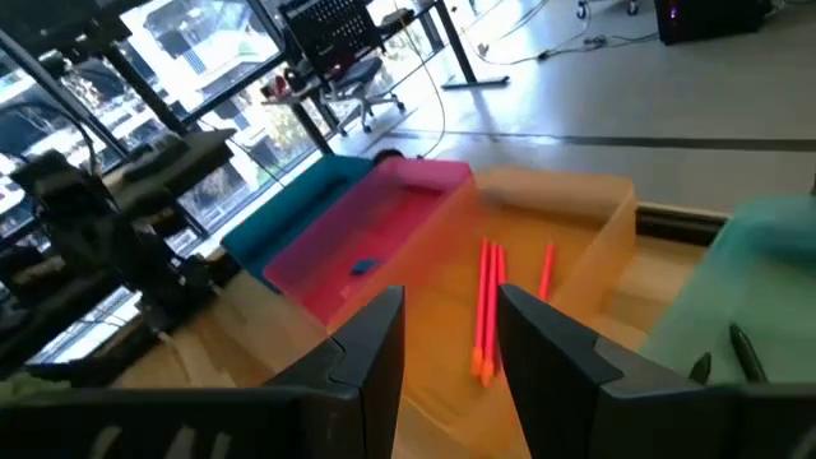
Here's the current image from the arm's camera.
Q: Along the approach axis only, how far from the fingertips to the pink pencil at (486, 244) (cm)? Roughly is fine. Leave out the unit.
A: 35
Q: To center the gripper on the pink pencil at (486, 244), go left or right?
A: right
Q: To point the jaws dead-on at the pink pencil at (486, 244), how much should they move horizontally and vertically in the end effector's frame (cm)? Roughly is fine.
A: 7 to the right / 13 down
